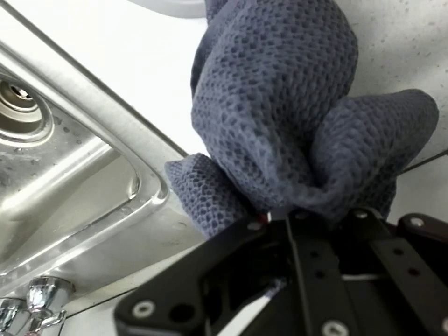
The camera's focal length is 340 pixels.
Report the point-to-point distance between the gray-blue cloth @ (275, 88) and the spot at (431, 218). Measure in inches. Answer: 2.9
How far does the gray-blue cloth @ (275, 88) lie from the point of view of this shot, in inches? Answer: 5.0
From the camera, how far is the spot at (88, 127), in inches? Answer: 11.8
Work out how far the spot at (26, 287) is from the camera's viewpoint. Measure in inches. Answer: 19.5
